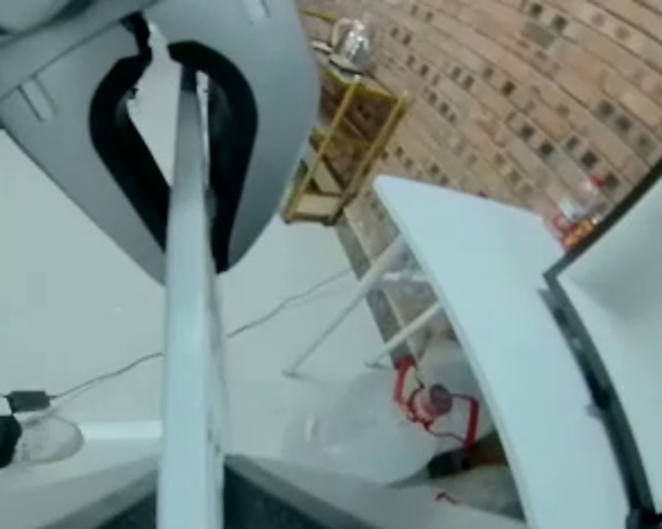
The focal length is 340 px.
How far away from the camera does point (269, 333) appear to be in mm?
1183

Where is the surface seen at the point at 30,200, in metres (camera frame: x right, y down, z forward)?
(-1.185, -0.299, 1.017)

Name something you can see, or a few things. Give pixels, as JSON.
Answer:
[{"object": "shelf", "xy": [188, 319]}]

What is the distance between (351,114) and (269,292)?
33.13 inches

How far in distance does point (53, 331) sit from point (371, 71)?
5.473 feet

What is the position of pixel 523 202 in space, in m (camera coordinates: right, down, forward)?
(0.544, -0.174, 0.971)

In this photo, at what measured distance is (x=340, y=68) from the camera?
1.319 meters

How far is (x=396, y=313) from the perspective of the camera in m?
1.369

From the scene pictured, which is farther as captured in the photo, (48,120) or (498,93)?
(498,93)

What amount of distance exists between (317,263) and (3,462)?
1315 millimetres

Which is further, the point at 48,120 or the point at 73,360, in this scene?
the point at 73,360

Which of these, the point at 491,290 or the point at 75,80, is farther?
the point at 491,290

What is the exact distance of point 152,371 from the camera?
907 millimetres

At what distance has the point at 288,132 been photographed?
111mm

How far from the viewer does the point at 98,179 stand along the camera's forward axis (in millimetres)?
91

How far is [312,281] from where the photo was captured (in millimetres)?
1417

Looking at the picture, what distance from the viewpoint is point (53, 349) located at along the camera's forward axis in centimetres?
78.0

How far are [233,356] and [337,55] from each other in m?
1.256
